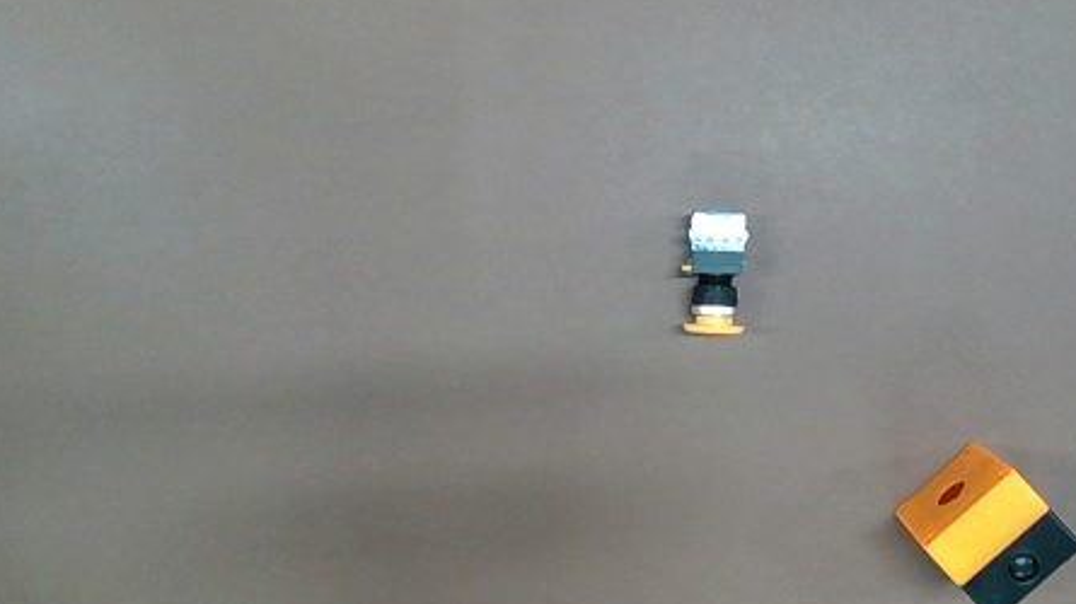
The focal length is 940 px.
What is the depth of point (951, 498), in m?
0.583
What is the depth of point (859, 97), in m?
0.595
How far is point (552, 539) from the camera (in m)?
0.635
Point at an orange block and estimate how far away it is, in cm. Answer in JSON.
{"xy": [978, 506], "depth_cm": 55.2}
